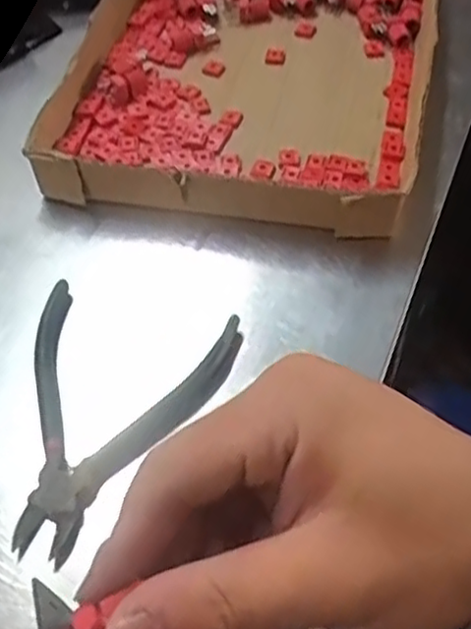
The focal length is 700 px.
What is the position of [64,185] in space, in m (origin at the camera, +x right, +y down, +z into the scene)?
(-0.102, -0.077, 0.420)

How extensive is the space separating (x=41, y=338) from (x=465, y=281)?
876 millimetres

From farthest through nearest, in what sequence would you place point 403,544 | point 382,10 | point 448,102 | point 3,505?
point 382,10, point 448,102, point 3,505, point 403,544

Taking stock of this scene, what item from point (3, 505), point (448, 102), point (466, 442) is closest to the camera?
point (466, 442)

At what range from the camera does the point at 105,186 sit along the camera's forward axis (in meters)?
0.420

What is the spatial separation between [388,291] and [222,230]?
10.2 centimetres

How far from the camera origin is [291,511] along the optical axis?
0.595 feet

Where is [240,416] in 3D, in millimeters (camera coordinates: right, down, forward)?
(1, 28, 189)

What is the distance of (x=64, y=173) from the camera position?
417mm

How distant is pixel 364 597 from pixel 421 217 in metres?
0.280

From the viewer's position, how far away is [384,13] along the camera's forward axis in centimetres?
52.6

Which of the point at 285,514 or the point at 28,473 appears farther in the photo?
the point at 28,473

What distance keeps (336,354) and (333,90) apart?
0.220 meters

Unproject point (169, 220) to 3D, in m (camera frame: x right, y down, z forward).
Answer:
(-0.039, -0.056, 0.421)

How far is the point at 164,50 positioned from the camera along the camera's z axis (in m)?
0.520

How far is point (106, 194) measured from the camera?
422mm

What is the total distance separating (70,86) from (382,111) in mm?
207

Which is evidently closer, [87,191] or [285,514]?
[285,514]

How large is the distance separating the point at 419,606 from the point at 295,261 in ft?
0.808

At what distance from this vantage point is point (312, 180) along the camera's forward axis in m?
0.423

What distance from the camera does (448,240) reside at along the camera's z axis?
1073mm

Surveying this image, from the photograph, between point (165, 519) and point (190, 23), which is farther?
point (190, 23)

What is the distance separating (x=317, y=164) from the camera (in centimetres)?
43.6
